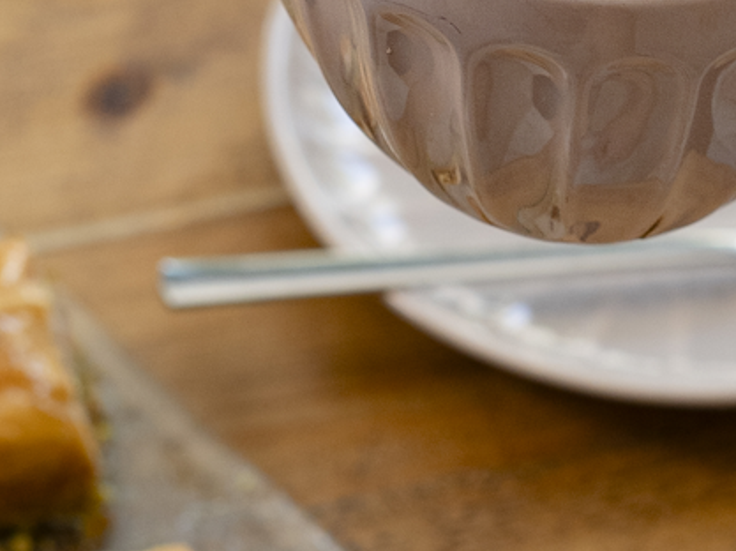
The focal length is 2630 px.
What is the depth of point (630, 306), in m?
0.440
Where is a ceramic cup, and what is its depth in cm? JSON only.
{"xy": [595, 50], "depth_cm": 31.3}
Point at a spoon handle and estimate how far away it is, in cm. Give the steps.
Position in the image: (415, 269)
Edges: (161, 285), (735, 253)
Size in pixels = √((735 − 161)² + (285 − 253)²) = 575 px
Physical size ≈ 9.4 cm
Distance = focal length × physical size / size in pixels = 2630 × 9.4 / 575 = 43.0 cm
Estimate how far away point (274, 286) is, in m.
0.429
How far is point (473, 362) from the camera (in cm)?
43.3
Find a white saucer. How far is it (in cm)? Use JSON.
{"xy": [710, 306], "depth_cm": 44.1}
